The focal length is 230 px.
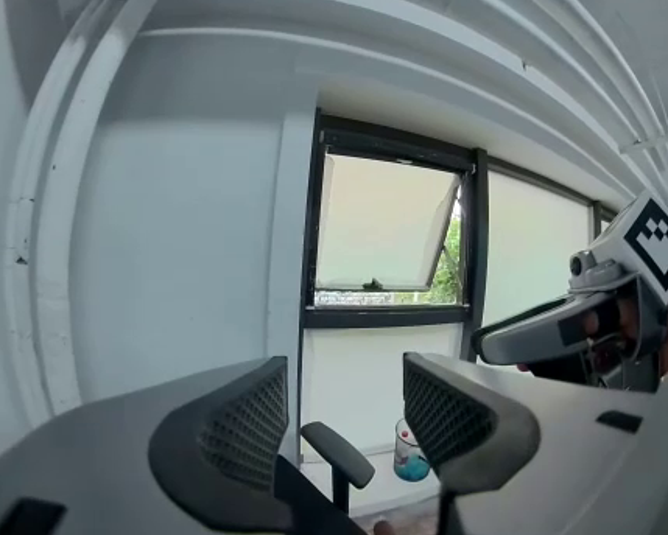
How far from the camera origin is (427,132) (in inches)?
39.34

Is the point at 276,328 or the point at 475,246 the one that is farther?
the point at 475,246

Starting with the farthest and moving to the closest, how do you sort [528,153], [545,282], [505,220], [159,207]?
[545,282]
[505,220]
[528,153]
[159,207]

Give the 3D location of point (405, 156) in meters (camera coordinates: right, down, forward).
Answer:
(0.340, -0.530, 1.013)

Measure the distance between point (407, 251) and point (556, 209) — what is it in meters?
1.315

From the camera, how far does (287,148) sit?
0.655 m

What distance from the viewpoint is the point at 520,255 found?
50.23 inches

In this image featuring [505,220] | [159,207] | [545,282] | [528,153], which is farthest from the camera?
[545,282]

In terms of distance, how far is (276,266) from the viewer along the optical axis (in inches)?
26.67

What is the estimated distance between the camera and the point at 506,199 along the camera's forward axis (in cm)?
121.9

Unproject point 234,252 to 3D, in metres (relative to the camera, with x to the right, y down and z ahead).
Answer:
(-0.292, -0.041, 0.662)

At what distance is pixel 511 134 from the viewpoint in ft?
2.766

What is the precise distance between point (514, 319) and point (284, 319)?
24.70 inches

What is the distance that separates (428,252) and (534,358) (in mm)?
1319

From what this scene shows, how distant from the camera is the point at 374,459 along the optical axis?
109.9cm

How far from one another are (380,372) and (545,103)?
168.6 cm

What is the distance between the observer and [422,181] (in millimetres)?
1197

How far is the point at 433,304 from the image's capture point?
1.286m

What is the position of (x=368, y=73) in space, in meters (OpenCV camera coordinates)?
(0.117, -0.702, 0.685)

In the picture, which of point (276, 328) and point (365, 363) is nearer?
point (276, 328)

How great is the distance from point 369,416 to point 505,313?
1.028m

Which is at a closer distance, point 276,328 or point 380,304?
point 276,328

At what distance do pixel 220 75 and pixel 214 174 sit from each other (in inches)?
14.32
